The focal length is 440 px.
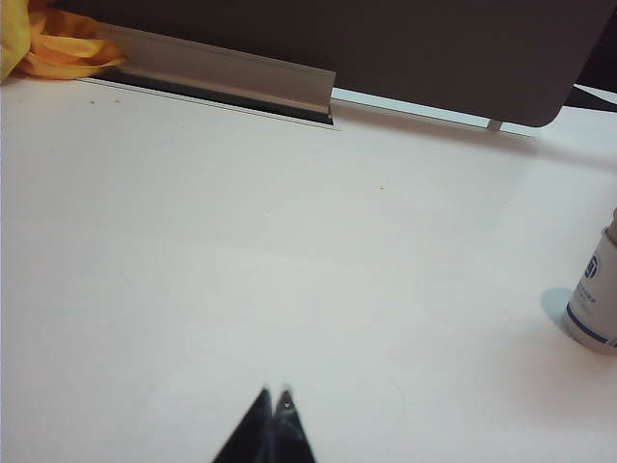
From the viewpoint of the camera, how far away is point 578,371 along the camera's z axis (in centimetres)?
31.9

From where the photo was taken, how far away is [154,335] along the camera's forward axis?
26.9cm

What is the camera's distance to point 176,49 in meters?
0.667

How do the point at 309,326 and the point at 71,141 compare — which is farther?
the point at 71,141

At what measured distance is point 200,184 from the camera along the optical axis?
431 millimetres

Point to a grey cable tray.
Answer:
[221, 72]

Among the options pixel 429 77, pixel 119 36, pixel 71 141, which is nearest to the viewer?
pixel 71 141

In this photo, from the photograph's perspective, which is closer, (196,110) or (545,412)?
(545,412)

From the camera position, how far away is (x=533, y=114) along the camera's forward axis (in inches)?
30.74

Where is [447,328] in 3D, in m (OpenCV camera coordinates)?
(0.099, 0.072, 0.330)

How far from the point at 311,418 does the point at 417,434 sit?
0.201ft

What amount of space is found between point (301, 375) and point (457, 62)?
63.2 cm

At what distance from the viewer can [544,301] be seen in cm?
38.6

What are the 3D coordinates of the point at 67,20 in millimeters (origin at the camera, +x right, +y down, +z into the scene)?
(-362, -308, 636)

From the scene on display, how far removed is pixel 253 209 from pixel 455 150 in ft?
1.271

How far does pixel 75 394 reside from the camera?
0.747 ft

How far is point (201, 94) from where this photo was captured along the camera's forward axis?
0.646 meters

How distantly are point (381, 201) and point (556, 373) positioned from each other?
0.782 ft
